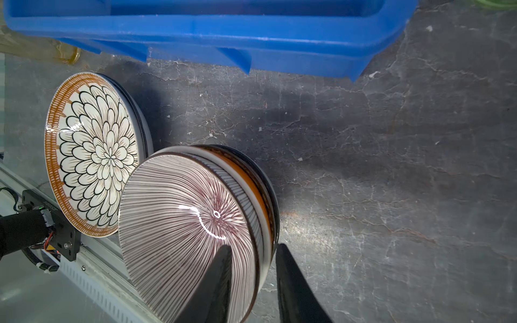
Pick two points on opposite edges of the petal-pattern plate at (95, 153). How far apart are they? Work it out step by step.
Physical size ≈ 20.0 cm
Edge pixels: (78, 73), (111, 234)
Size in the image = sqrt((111 - 78)^2 + (234 - 73)^2) = 164 px
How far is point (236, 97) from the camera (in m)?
0.208
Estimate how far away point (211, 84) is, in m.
0.219
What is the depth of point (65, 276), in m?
0.364
